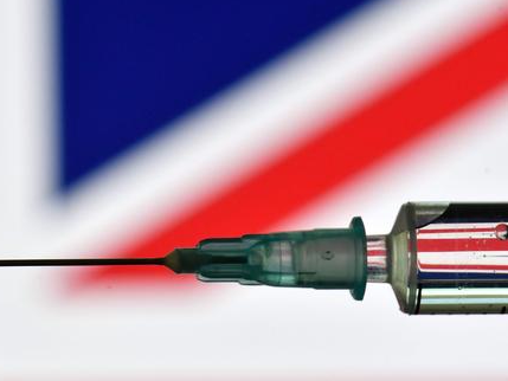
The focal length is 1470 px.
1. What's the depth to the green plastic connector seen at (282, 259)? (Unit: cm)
15.1 centimetres
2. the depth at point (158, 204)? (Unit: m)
0.169 metres
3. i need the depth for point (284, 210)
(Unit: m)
0.168 metres
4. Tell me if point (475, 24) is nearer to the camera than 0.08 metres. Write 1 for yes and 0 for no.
0
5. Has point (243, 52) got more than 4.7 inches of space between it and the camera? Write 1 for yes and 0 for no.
1
